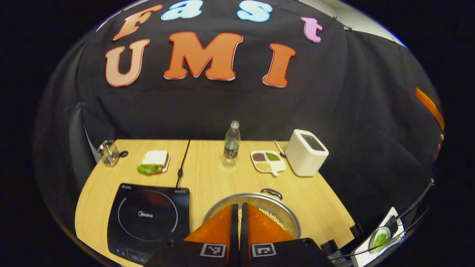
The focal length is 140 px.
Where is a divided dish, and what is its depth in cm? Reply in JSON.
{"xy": [267, 161], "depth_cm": 59.0}
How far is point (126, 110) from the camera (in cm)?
52.9
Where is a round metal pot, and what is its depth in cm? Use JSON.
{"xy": [282, 207], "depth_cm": 33.6}
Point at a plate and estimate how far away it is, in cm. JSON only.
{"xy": [166, 167], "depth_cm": 46.6}
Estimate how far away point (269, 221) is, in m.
0.10
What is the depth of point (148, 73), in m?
0.45
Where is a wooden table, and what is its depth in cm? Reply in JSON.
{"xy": [213, 174], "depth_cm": 49.5}
